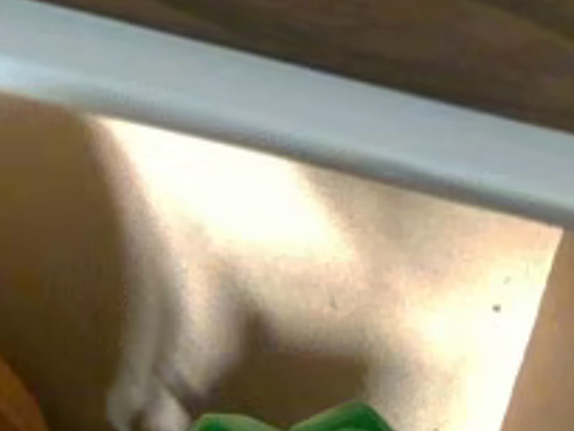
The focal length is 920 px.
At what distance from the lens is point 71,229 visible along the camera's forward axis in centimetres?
17.4

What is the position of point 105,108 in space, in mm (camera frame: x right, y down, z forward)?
(-14, -8, 70)

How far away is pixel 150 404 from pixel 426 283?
59 millimetres

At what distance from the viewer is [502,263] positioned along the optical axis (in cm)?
17.6

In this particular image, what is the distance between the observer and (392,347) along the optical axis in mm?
179

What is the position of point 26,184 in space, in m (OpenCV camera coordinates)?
(-0.049, -0.006, 0.172)

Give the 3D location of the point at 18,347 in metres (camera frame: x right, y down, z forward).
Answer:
(-0.052, 0.026, 0.179)

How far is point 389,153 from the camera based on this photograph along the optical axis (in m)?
0.075

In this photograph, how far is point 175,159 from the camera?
17.1 cm

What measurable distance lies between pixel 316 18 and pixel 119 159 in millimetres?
45

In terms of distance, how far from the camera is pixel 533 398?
176 millimetres

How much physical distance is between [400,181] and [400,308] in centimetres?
10.6

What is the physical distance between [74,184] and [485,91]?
0.259 feet

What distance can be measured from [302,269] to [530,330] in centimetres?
4.7

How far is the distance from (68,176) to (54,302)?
0.025 meters

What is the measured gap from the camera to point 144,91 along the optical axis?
0.072 metres

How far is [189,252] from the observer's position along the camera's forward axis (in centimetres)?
17.5

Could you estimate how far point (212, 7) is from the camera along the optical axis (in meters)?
0.167
